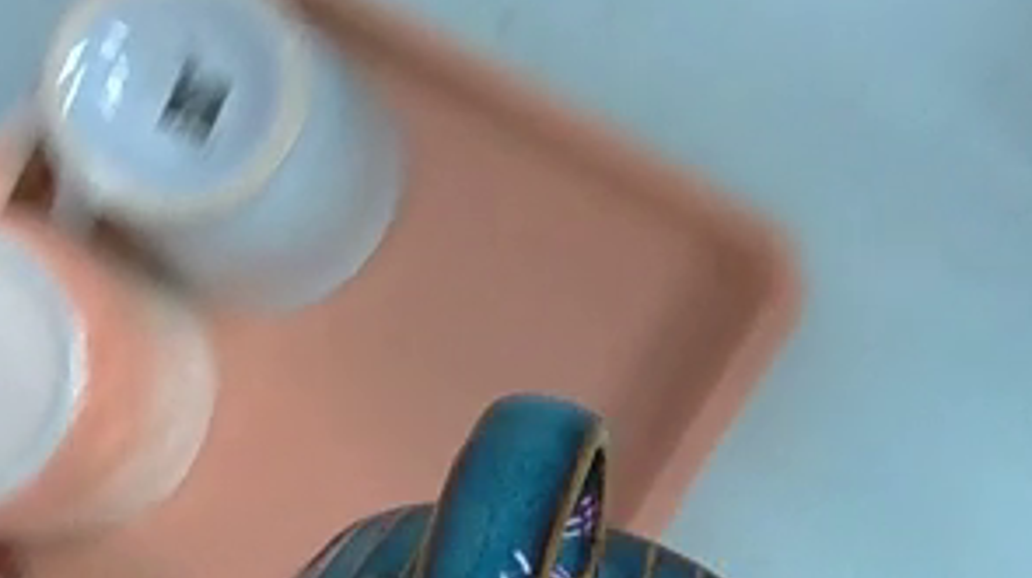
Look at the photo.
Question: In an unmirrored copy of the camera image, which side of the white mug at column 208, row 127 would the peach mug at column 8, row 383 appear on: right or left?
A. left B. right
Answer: A.

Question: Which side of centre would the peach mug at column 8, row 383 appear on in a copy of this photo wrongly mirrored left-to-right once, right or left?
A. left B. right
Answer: B.

